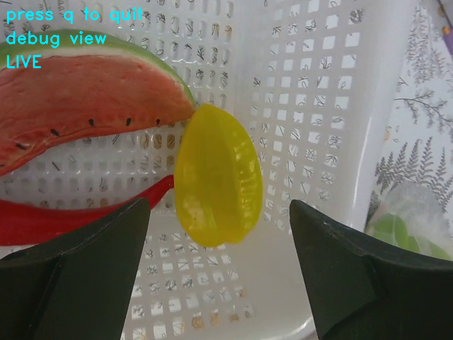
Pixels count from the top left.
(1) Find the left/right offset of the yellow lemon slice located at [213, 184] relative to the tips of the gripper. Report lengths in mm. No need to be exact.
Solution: Left: 4 mm.
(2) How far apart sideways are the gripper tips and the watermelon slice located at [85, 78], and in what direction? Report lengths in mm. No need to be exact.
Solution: Left: 69 mm.
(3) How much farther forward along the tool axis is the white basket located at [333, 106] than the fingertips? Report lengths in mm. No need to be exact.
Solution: 43 mm.
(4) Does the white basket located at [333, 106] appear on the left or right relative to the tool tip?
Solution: Right.
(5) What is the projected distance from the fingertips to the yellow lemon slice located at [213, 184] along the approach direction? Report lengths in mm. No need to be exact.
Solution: 24 mm.
